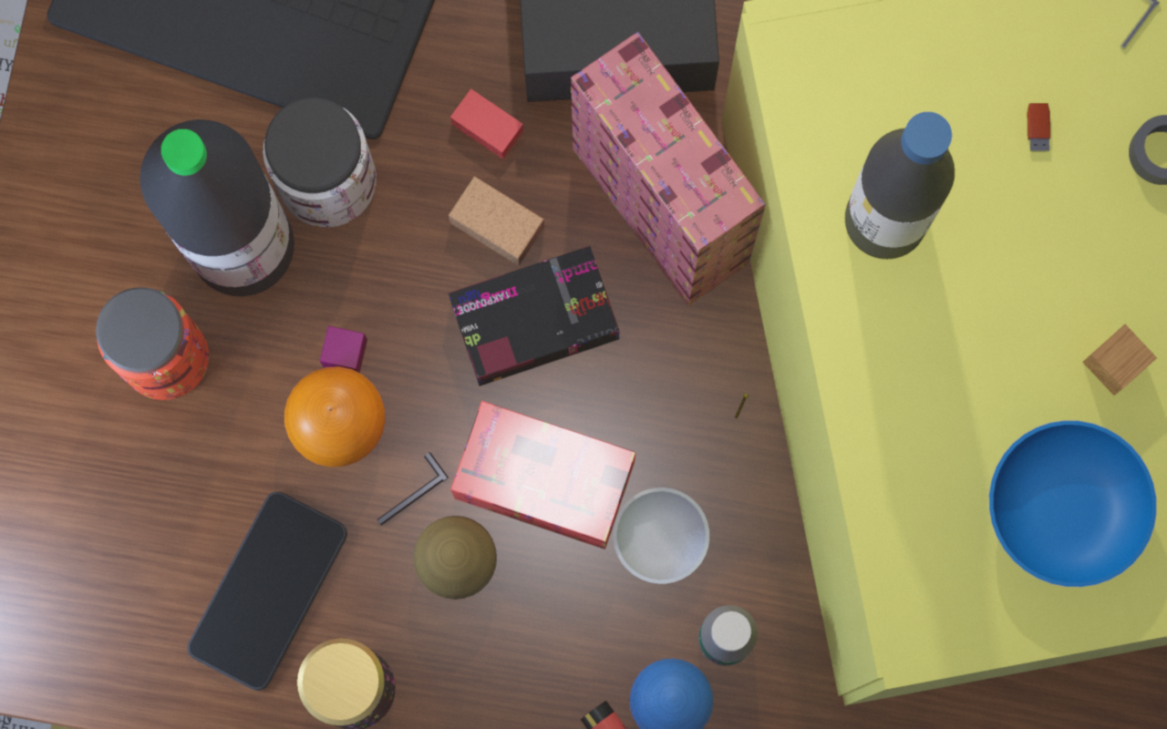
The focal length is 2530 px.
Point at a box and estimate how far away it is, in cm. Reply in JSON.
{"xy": [664, 169], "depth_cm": 190.2}
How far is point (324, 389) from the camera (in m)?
2.017
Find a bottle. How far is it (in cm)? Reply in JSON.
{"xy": [902, 188], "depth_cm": 165.3}
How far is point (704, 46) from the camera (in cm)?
205.3
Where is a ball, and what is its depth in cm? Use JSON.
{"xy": [455, 557], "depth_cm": 199.9}
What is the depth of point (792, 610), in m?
2.057
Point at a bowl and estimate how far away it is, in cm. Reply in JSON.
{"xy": [661, 535], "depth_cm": 206.4}
